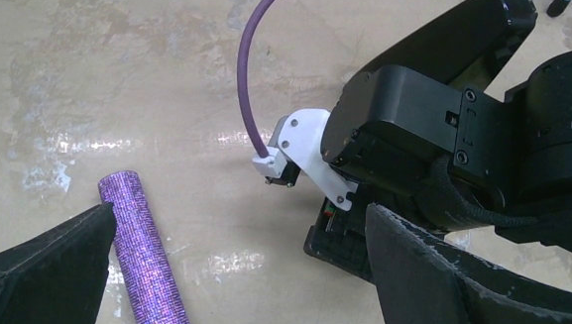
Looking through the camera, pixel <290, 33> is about 49.6 cm away.
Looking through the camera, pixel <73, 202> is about 38.3 cm away.
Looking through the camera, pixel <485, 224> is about 23.2 cm away.
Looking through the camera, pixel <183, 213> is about 40.4 cm away.
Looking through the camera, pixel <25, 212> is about 37.0 cm away.
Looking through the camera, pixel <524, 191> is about 20.0 cm away.
